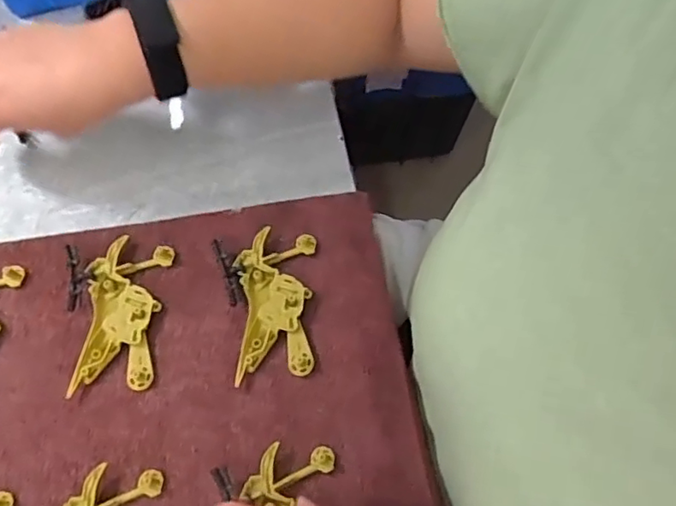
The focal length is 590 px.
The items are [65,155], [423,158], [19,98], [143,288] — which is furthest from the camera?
[423,158]

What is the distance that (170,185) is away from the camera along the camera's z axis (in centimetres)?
44.0

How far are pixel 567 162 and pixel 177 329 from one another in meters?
0.261

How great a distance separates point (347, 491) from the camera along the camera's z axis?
0.345 m

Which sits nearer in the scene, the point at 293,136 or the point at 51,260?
the point at 51,260

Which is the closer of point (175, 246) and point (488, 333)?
point (488, 333)

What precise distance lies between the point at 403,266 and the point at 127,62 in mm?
312

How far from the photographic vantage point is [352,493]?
1.130 ft

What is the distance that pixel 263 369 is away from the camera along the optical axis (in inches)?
14.91

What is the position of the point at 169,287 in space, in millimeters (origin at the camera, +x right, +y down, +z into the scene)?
(-115, 24, 400)

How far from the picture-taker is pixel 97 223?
1.393 feet

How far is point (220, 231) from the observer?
16.37 inches

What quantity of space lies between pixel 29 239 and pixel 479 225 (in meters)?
0.306

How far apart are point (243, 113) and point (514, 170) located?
0.806ft

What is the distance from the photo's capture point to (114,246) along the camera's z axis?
399mm

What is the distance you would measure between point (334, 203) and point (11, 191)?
0.239 m

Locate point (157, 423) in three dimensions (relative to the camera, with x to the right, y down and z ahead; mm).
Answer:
(-112, 106, 364)

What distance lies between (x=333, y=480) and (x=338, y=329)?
0.310 feet

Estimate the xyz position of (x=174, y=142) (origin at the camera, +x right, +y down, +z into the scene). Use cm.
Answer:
(-12.7, -8.6, 45.7)

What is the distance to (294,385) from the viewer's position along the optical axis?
14.77 inches

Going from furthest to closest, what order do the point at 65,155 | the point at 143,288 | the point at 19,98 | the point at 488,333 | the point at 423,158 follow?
the point at 423,158 > the point at 65,155 > the point at 143,288 > the point at 19,98 > the point at 488,333

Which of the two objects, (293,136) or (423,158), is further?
(423,158)

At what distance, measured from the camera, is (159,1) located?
0.354 metres
